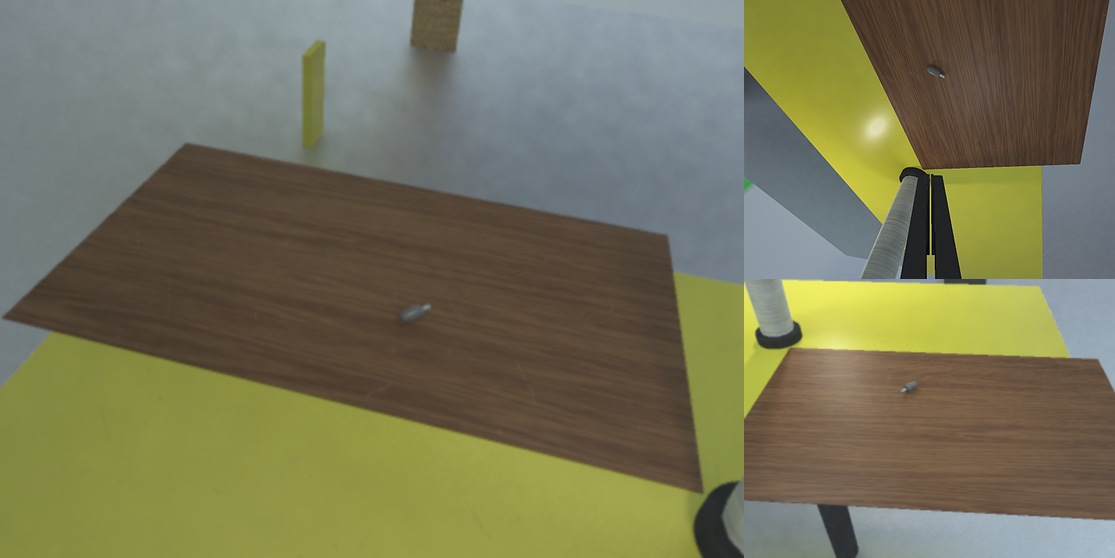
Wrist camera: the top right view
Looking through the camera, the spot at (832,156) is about 604 mm away.
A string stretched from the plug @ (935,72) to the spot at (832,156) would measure 460 mm.
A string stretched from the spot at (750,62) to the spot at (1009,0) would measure 567 mm.
